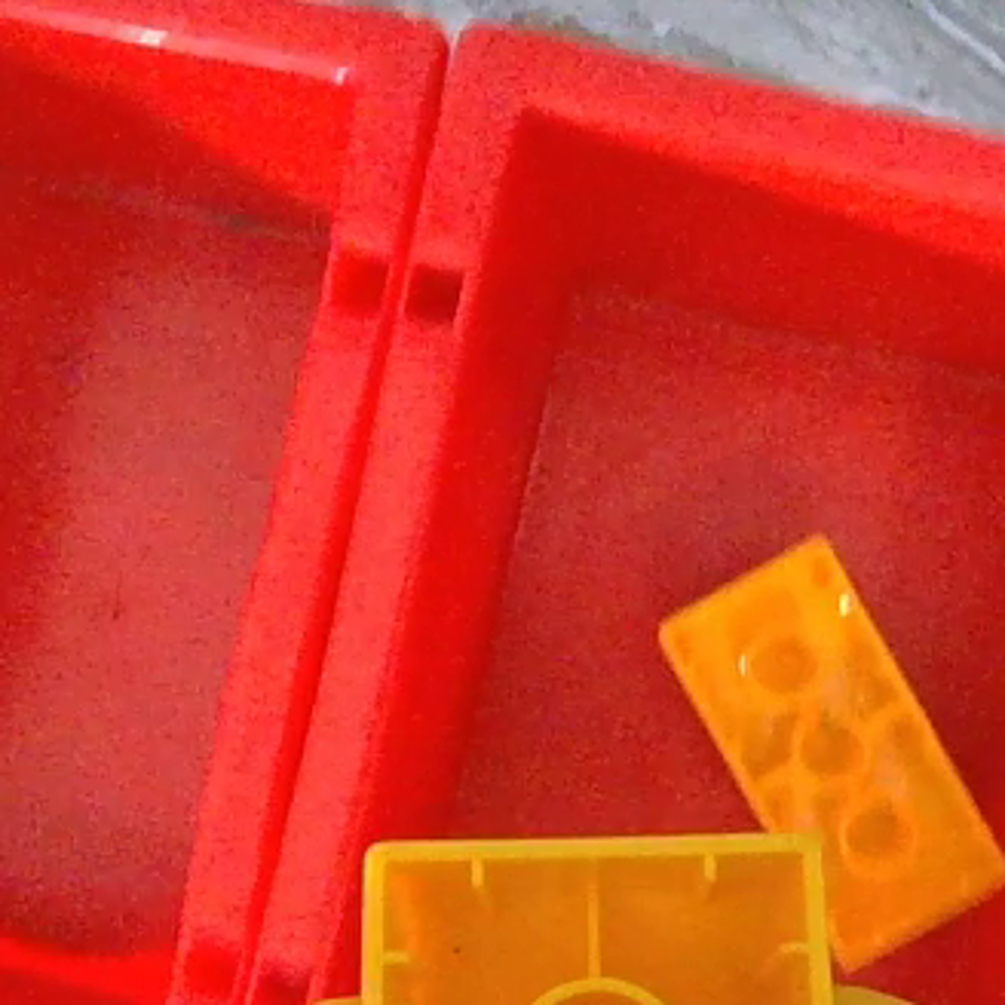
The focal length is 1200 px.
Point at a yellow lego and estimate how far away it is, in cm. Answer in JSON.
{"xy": [782, 666], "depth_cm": 19.7}
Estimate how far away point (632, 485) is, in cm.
22.1
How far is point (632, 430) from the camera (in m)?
0.22
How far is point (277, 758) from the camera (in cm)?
14.7
